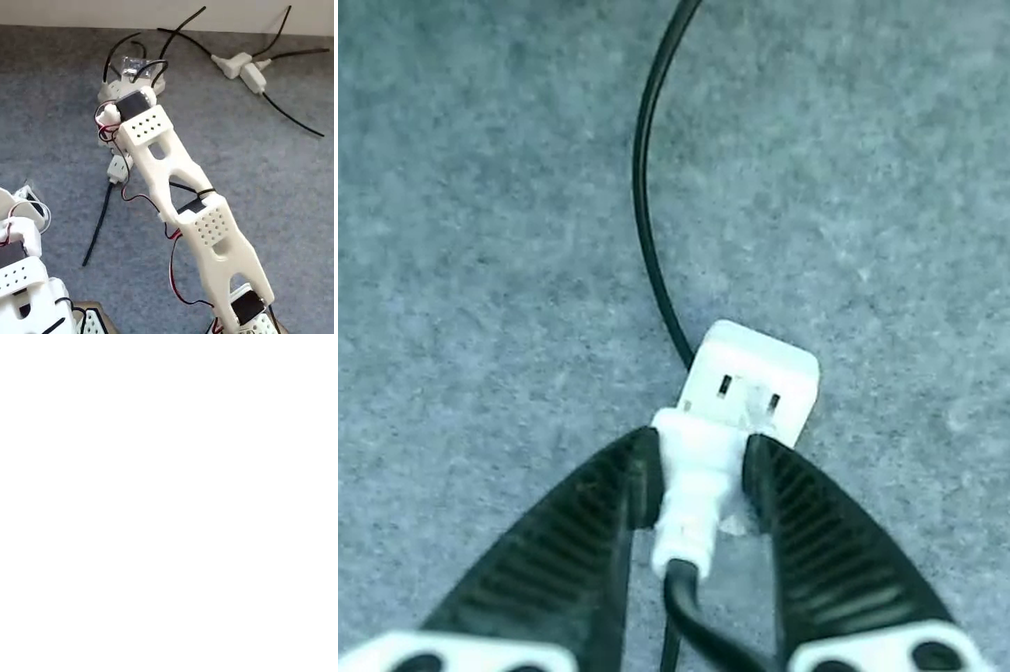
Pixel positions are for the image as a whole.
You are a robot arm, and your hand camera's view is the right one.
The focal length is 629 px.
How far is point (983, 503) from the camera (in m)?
0.167
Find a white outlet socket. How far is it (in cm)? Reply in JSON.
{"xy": [754, 382], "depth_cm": 14.9}
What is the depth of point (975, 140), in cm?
14.6
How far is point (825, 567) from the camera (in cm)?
9.3
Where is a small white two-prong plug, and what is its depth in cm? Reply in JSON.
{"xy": [693, 490], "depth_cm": 12.1}
